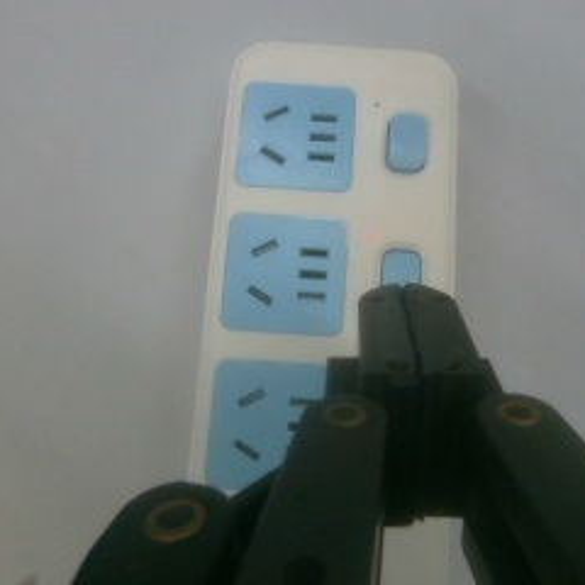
Estimate the camera's range to the power strip. Roughly is fine.
6 in
Would you say the blue switch at (x=408, y=125) is wider than 1.1 in? (yes/no)
no
So how far away from us is the blue switch at (x=408, y=125) in this picture? Roughly is fine.
6 in
